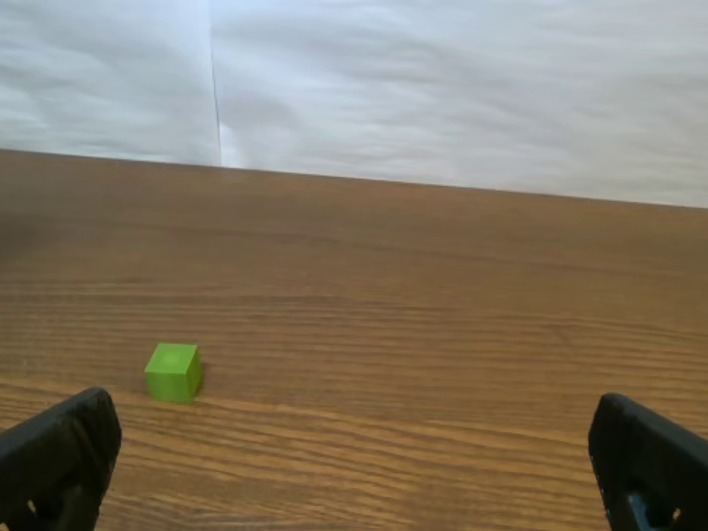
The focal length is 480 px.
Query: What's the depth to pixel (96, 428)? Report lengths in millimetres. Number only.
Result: 90
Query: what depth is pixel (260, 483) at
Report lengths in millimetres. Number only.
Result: 268
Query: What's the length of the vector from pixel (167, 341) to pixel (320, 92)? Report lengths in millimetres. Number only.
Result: 359
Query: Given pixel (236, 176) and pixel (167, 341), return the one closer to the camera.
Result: pixel (167, 341)
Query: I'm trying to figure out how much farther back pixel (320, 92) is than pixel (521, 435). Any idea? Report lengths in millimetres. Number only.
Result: 275
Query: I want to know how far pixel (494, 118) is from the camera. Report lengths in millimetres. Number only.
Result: 581
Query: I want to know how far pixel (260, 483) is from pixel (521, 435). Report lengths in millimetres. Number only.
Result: 164
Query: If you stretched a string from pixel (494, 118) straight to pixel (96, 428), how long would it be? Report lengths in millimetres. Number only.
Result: 575
